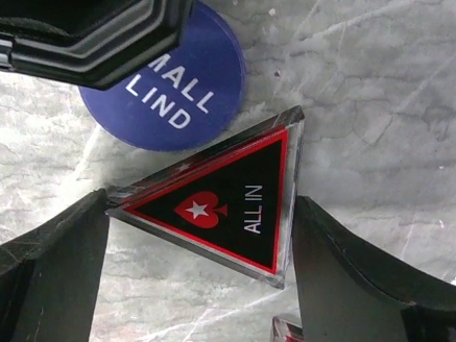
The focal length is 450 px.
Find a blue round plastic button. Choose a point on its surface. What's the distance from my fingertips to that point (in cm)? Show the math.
Where the fingertips would meet: at (199, 202), depth ≈ 14.9 cm
Blue round plastic button: at (169, 96), depth ≈ 13.1 cm
Forward = object depth - fingertip depth = 13.1 - 14.9 = -1.8 cm
Right of the fingertips ≈ -0.8 cm
Down from the fingertips ≈ -3.3 cm
Total distance = √(forward² + right² + down²) = √((-1.8)² + (-0.8)² + (-3.3)²) = 3.8 cm
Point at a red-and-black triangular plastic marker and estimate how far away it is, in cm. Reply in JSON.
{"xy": [224, 199], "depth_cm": 14.5}
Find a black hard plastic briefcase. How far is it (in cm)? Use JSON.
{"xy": [111, 33], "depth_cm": 7.4}
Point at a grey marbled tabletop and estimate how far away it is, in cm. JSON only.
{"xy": [445, 54], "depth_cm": 12.8}
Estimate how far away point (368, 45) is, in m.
0.13
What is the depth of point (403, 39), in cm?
12.6
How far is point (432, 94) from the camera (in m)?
0.13
